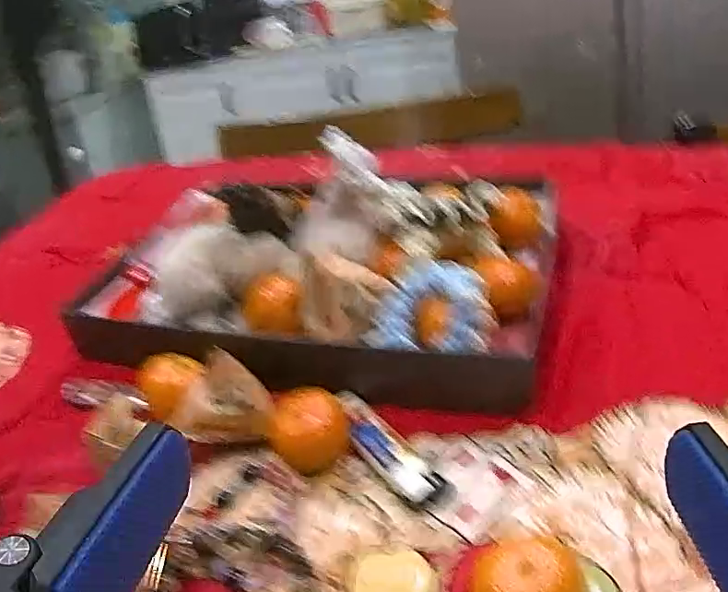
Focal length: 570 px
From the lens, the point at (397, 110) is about 88cm away.
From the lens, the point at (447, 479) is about 24cm away.
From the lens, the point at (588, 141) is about 123cm away.
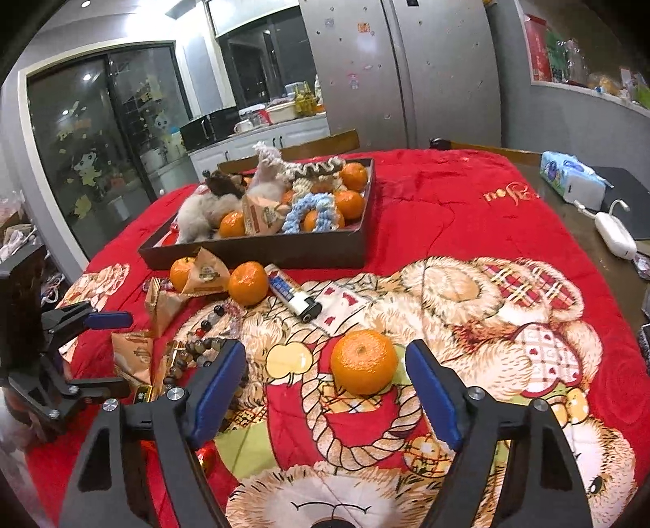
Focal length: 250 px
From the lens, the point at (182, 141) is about 182cm away.
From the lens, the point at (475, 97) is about 79cm away.
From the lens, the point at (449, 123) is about 93cm away.
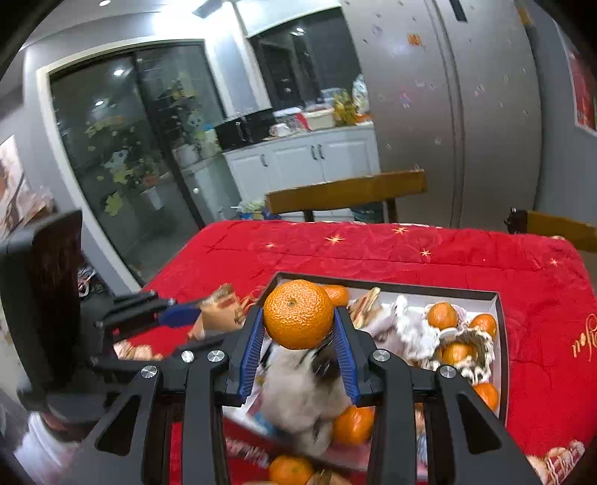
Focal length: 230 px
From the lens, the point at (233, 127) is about 163cm away.
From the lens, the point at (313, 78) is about 153cm away.
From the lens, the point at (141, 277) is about 143cm away.
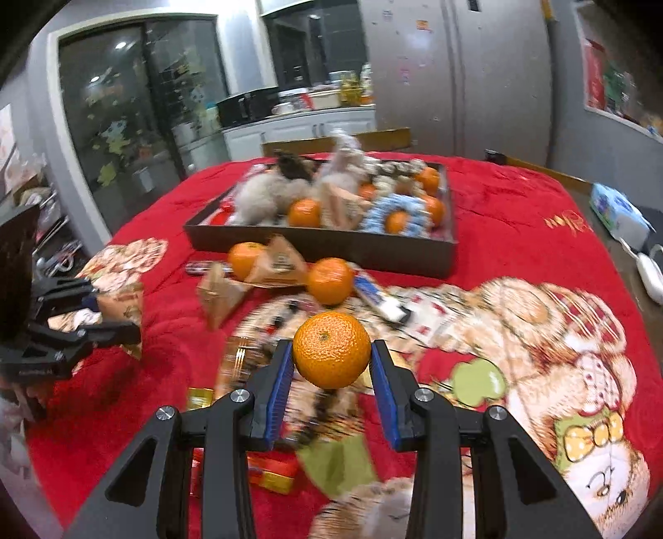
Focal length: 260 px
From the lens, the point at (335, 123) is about 151cm away.
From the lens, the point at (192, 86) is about 143cm away.
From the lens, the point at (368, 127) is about 146cm away.
